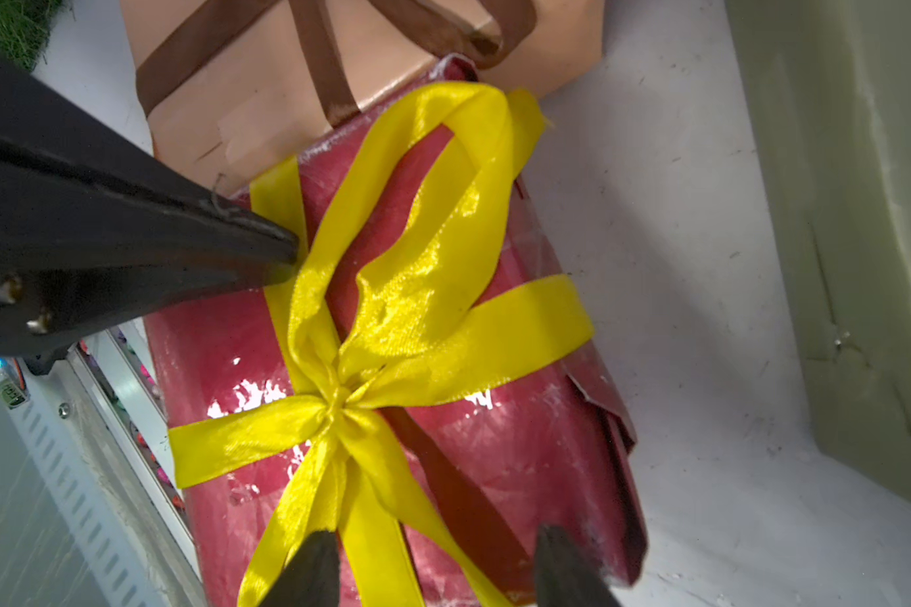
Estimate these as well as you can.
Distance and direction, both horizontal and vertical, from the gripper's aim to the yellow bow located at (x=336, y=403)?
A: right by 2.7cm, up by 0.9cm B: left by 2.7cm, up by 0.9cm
B
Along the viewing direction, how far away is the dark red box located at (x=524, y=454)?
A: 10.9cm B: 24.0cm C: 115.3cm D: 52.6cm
A
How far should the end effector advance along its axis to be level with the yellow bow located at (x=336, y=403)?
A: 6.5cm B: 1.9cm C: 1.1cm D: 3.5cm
D
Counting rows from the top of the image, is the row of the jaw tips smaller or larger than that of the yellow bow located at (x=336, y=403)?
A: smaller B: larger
B
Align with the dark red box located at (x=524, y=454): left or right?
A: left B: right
B
